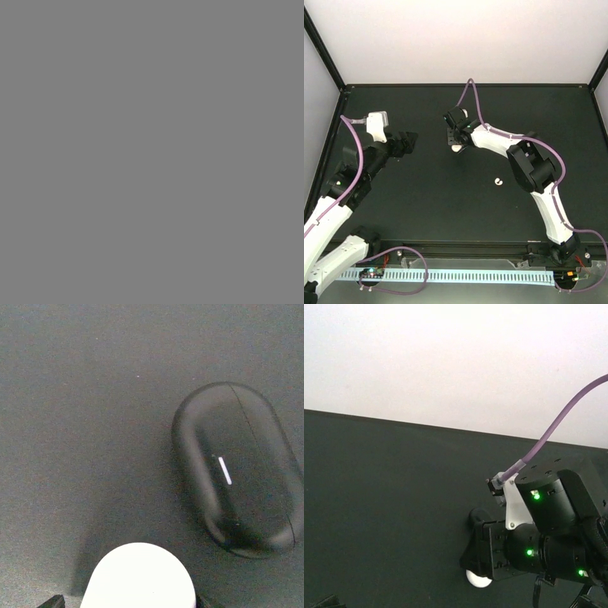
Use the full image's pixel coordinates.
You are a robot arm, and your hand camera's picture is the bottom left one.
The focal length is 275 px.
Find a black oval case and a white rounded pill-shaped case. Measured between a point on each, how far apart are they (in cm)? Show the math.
Black oval case: at (240, 469), depth ≈ 9.1 cm
White rounded pill-shaped case: at (138, 576), depth ≈ 9.5 cm
Difference in the image plane ≈ 5.0 cm
Depth difference = 9.5 - 9.1 = 0.4 cm
Straight-line distance = √(difference in the image plane² + depth difference²) = √(5.0² + 0.4²) = 5.0 cm
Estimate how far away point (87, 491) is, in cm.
12.2
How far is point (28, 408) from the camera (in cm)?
13.2
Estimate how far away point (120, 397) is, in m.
0.127
